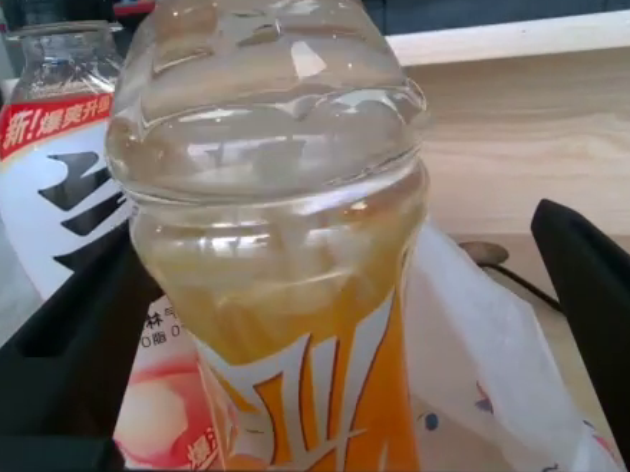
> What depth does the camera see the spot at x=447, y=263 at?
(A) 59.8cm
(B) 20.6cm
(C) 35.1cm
B
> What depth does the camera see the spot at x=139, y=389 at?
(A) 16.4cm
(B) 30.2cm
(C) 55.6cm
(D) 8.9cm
A
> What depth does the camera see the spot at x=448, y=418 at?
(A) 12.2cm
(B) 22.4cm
B
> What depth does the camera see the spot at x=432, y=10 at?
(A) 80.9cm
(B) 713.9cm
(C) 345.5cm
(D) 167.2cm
D
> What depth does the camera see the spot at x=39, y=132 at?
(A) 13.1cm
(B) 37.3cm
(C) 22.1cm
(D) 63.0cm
A
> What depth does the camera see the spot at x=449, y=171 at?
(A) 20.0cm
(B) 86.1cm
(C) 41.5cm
C
